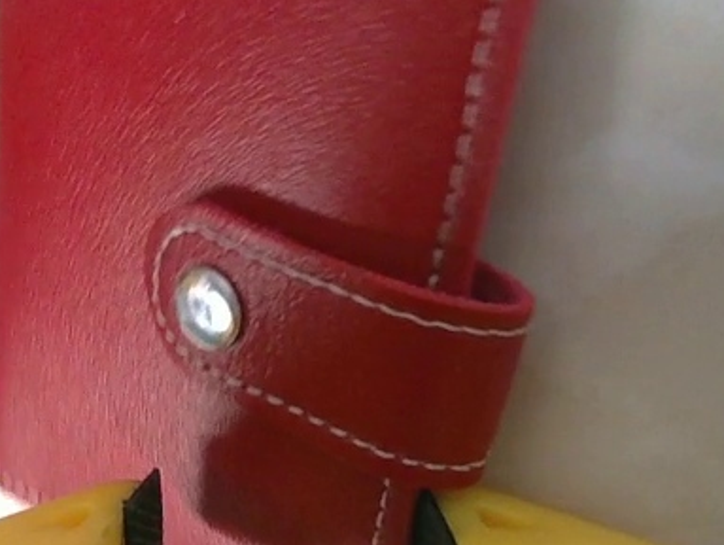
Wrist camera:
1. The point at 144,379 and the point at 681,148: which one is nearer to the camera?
The point at 681,148
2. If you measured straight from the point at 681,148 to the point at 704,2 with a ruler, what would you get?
Approximately 1.4 cm
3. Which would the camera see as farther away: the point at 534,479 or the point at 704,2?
The point at 534,479
